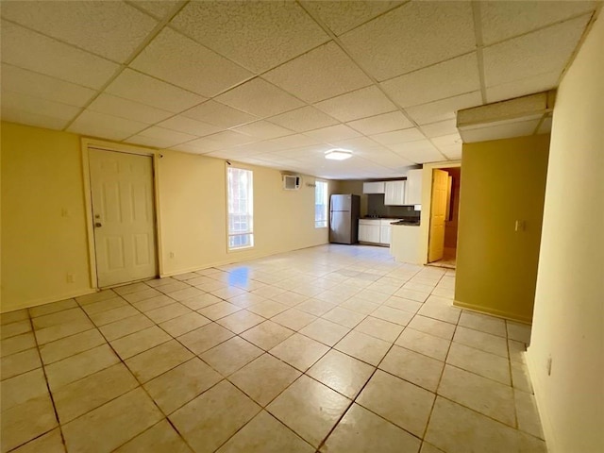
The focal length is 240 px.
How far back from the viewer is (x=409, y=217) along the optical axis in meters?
7.89

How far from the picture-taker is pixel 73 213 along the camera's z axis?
130 inches

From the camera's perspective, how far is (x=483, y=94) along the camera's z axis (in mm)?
2006

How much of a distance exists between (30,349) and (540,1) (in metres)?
4.20

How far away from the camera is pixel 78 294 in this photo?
339cm

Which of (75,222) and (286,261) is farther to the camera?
(286,261)

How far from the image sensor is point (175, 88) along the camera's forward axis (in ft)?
6.35

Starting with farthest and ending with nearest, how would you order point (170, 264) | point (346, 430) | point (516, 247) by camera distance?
point (170, 264) → point (516, 247) → point (346, 430)

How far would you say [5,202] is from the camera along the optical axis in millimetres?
2805

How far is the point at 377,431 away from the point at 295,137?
3.10 m

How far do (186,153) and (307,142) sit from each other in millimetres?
2415

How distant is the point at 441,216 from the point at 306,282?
3676 millimetres

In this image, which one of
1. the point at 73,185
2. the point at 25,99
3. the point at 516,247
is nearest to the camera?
the point at 25,99

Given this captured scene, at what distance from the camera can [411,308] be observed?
3.08 m

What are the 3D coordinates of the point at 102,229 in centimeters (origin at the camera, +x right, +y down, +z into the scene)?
(-301, 5, 364)

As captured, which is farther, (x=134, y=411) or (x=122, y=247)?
(x=122, y=247)

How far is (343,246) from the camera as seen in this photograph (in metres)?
7.76

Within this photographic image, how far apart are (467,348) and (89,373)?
3199mm

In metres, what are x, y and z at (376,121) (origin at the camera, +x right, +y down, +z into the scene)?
(0.81, -1.15, 2.64)

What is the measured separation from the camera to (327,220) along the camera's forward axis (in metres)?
8.46

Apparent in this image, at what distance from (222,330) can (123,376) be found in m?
0.86

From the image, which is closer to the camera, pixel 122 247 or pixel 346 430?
pixel 346 430

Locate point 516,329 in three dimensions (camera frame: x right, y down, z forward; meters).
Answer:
(2.28, 1.10, 2.56)
